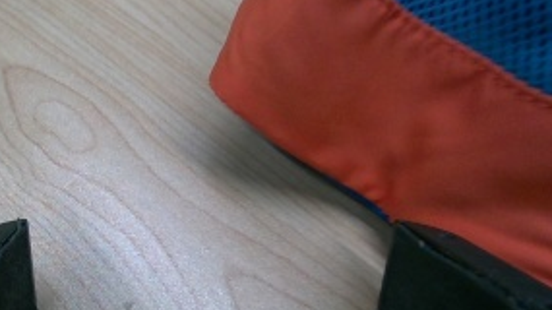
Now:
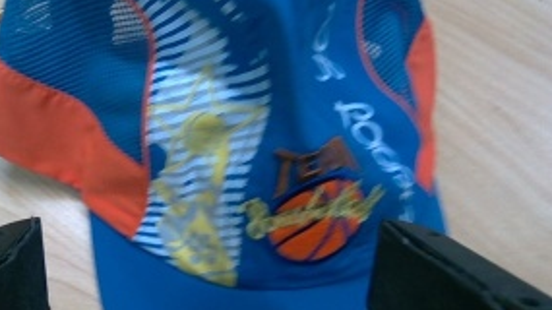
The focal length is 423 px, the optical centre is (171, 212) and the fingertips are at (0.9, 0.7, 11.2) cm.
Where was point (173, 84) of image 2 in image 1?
out of view
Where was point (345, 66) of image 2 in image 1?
out of view
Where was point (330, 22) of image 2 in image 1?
out of view
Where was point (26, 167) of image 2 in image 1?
[291, 155]
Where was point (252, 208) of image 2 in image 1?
out of view
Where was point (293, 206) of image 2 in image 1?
out of view
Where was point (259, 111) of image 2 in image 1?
out of view
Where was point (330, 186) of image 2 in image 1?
out of view
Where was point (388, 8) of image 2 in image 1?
out of view
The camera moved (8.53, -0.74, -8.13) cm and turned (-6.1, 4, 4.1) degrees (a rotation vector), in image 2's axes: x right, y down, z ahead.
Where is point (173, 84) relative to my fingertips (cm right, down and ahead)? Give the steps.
In image 1: out of view, so can't triangulate
Depth ~ 13.5 cm
Right of the camera = (x - centre x) * depth / focal length = (173 - 171) * 13.5 / 423 = 0.1 cm
Down from the camera = (y - centre y) * depth / focal length = (84 - 212) * 13.5 / 423 = -4.1 cm
Offset = (right, down, depth) - fingertips = (0.1, -4.1, 13.5) - (0.9, 0.7, 11.2) = (-0.8, -4.8, 2.3) cm
Between the fingers? no
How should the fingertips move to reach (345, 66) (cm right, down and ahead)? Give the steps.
In image 1: out of view, so can't triangulate
Depth ~ 15.1 cm
Right of the camera = (x - centre x) * depth / focal length = (345 - 171) * 15.1 / 423 = 6.2 cm
Down from the camera = (y - centre y) * depth / focal length = (66 - 212) * 15.1 / 423 = -5.2 cm
Offset = (right, down, depth) - fingertips = (6.2, -5.2, 15.1) - (0.9, 0.7, 11.2) = (5.3, -5.9, 3.9) cm
Between the fingers? no
